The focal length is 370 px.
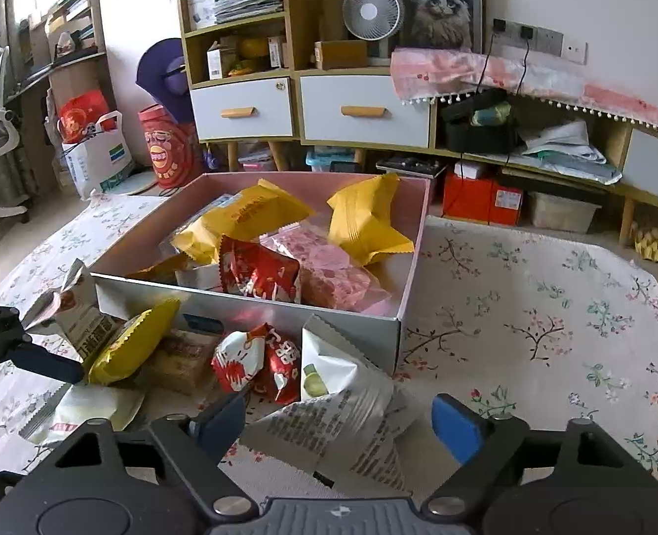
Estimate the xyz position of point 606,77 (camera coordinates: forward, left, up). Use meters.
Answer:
(0.795, -0.861, 0.644)

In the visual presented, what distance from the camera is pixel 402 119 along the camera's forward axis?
3.000 ft

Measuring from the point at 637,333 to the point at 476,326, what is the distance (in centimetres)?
14.7

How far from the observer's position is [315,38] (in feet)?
3.19

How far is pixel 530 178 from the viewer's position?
0.86m

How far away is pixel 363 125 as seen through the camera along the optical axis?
3.162 feet

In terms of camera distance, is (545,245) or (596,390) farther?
(545,245)

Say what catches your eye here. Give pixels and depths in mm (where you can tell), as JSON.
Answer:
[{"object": "white-green pouch", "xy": [340, 396], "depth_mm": 136}, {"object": "pink box", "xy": [414, 238]}, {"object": "red candy pack", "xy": [256, 361], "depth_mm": 186}, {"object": "floral tablecloth", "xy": [562, 332], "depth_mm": 224}, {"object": "fan", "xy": [372, 11], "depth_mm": 854}]

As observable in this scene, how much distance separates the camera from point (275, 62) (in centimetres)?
106.1

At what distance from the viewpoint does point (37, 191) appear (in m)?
1.74

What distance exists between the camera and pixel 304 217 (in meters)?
0.33

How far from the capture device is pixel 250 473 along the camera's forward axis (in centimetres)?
16.1

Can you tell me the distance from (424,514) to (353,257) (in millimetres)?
226

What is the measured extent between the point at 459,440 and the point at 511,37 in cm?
119.4

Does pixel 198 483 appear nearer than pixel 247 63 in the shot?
Yes

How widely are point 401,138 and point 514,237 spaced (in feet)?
2.29

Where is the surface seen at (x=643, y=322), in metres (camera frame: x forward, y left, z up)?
(0.221, -0.264, -0.037)

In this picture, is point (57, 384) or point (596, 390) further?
point (57, 384)
